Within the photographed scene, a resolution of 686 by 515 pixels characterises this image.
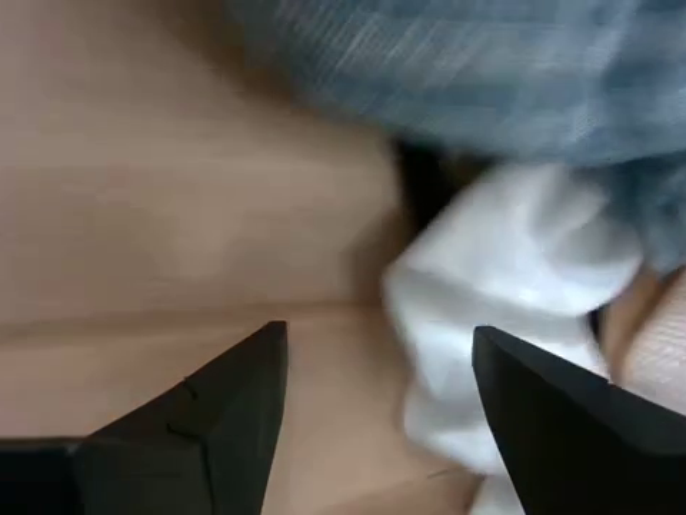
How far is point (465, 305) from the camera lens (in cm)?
11.9

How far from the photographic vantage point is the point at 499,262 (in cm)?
11.9

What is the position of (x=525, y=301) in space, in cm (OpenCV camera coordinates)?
(4.9, 1.2, 12.4)

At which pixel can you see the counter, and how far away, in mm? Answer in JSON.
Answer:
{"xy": [95, 243], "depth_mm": 86}

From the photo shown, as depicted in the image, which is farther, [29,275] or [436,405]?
[436,405]

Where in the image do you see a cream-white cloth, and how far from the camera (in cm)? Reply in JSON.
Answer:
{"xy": [493, 306], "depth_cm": 12.1}

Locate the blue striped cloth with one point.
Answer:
(522,72)

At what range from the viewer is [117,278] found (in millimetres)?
88

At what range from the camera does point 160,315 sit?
0.09 meters

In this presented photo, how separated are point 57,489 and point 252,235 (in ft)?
0.23

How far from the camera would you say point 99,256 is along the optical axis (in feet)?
0.28

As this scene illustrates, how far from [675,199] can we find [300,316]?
0.12m

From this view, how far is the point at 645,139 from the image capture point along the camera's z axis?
0.354ft

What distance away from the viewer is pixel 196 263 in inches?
3.75

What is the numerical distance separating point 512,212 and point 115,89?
0.305ft

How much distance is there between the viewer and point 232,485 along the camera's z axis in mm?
69

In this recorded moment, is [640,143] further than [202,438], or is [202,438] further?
[640,143]

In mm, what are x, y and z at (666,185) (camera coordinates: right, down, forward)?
(95, -21, 135)

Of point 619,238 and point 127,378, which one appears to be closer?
point 127,378

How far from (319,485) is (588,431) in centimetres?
7.2
